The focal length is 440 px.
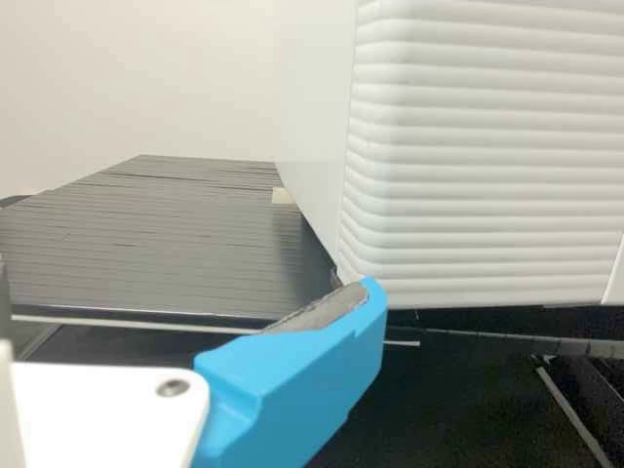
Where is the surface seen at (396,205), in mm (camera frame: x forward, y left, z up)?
(192, -37, 12)

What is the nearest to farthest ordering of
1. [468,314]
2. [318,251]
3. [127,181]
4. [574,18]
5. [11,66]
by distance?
[574,18] → [468,314] → [318,251] → [127,181] → [11,66]

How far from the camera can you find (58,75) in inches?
41.55

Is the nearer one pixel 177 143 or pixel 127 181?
pixel 127 181

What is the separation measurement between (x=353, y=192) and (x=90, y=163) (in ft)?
3.604

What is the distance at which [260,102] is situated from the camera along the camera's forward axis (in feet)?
3.453

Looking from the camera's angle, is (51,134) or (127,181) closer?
(127,181)

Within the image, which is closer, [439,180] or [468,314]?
[439,180]

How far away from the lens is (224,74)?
3.390 feet

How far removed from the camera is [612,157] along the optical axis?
0.194 metres

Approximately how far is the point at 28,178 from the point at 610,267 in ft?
4.255

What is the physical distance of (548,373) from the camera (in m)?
0.509

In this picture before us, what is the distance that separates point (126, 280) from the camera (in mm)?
328

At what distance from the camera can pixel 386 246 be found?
0.198 m

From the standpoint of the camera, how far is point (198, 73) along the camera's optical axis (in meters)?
1.035

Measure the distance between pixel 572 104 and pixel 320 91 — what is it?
15.0cm

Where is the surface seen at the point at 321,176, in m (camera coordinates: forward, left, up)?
(0.292, -0.006, 0.038)

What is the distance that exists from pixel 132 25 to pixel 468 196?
1.038m

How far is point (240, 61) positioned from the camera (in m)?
1.020

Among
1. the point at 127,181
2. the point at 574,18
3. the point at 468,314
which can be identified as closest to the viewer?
the point at 574,18

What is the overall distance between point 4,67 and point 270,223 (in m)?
0.982

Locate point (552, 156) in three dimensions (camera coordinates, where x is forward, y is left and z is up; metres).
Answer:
(0.192, -0.105, 0.033)

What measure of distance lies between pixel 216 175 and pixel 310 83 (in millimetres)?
440
